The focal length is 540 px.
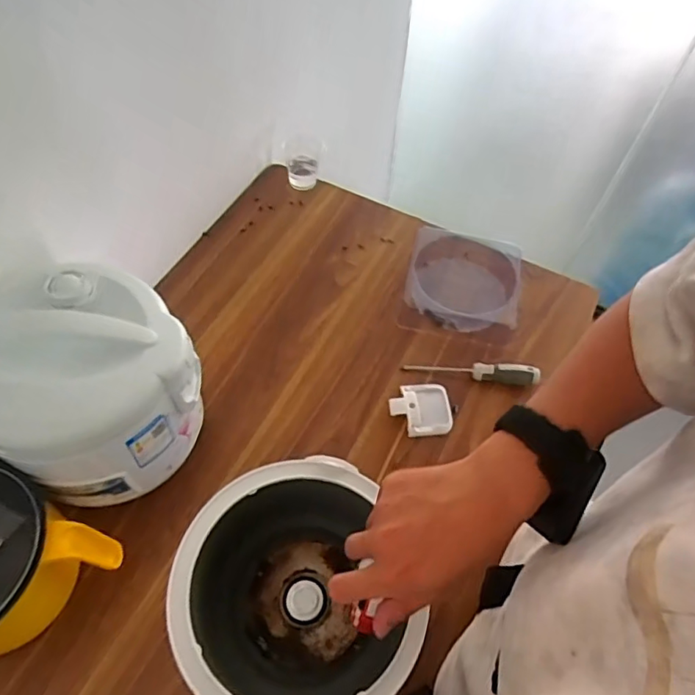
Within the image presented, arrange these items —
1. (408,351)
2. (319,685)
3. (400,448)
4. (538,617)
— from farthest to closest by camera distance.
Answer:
(408,351), (400,448), (319,685), (538,617)

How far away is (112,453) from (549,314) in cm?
63.4

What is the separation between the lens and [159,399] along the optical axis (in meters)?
0.519

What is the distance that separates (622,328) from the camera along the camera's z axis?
36.9cm

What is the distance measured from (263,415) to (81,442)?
276 mm

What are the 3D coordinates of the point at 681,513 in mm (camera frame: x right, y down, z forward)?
(167, 83, 268)

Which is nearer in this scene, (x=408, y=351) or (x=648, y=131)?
(x=408, y=351)

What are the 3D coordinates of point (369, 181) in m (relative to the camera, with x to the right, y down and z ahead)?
(0.085, -0.630, 2.032)

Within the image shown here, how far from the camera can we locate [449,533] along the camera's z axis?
1.156ft

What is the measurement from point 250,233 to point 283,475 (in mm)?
527

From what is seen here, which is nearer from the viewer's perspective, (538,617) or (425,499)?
(538,617)

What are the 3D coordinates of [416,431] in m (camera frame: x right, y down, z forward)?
(0.089, 0.109, 0.695)

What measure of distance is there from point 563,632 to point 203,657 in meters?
0.267

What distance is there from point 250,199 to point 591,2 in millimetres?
808

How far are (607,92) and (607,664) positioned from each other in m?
1.490

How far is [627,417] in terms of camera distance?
0.376m

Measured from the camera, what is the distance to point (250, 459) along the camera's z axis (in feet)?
2.249

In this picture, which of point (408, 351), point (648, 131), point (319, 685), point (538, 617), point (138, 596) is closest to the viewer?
point (538, 617)

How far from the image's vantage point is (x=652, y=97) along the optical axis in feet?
4.583

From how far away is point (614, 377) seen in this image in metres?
0.370

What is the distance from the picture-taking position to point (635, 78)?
1307mm

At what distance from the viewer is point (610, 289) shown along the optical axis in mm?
1621

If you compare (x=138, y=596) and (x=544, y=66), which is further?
(x=544, y=66)
